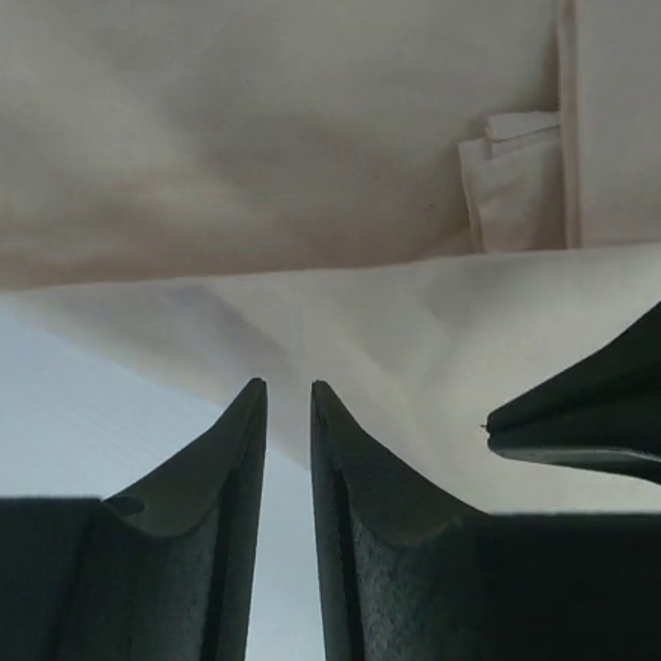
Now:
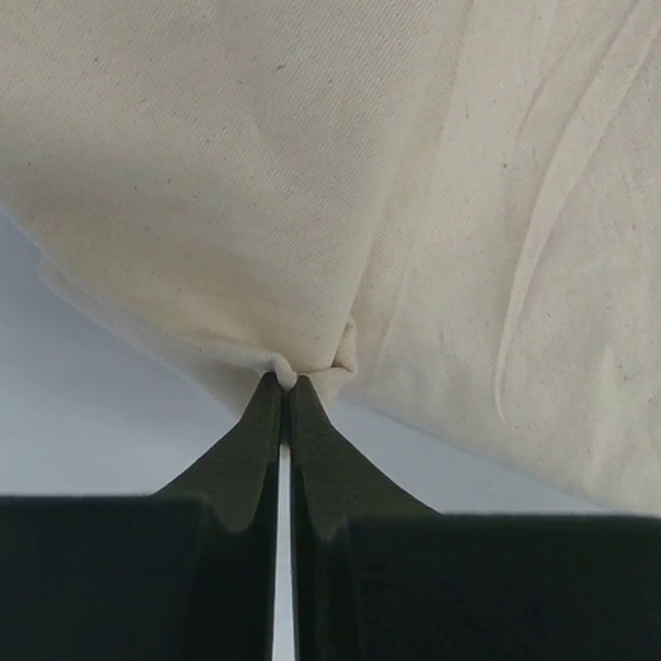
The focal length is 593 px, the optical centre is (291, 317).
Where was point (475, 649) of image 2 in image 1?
on the gripper
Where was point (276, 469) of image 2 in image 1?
on the gripper
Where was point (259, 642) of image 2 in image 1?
on the gripper
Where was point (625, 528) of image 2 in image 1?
on the gripper
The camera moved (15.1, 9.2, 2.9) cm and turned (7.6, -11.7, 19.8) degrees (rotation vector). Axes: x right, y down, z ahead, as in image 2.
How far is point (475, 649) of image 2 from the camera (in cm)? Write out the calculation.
Same point in image 1: it moves with the camera, so can't triangulate
Depth by eye ≈ 2.9 cm
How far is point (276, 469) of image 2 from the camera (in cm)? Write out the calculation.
Same point in image 1: it moves with the camera, so can't triangulate
Depth by eye ≈ 9.2 cm
